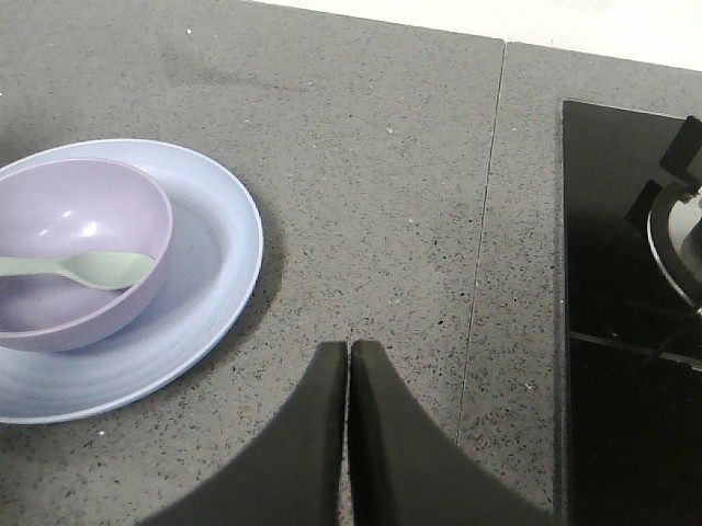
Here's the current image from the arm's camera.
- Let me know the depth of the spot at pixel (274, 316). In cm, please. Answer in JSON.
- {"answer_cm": 34.9}
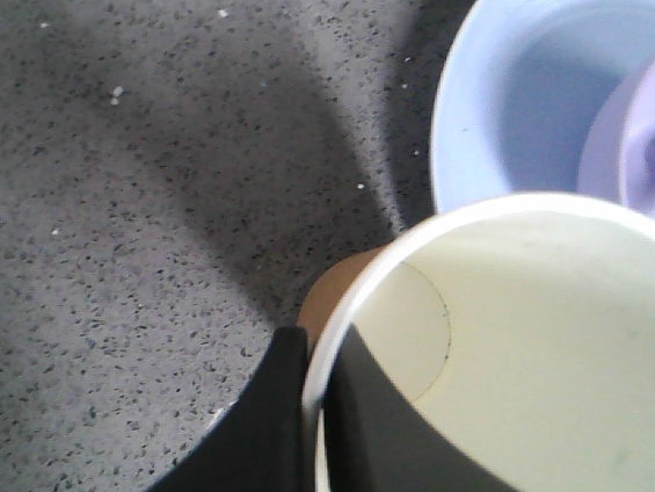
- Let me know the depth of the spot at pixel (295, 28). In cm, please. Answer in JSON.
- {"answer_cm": 23.6}
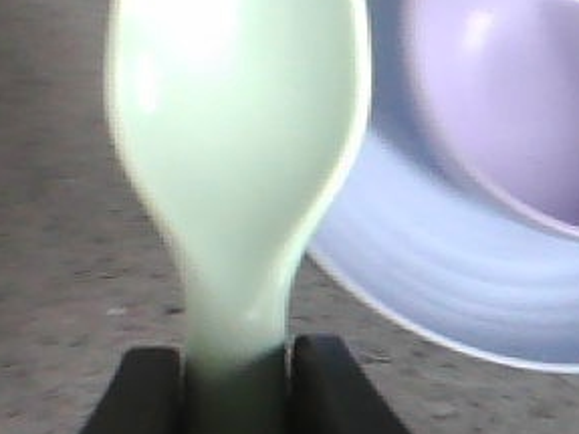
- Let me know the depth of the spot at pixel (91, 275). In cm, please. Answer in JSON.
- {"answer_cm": 33.1}
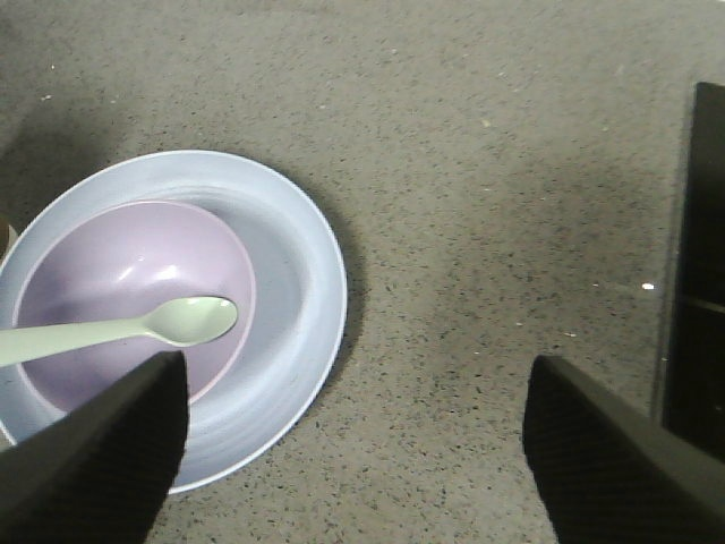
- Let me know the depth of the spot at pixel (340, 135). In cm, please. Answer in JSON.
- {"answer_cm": 43.8}
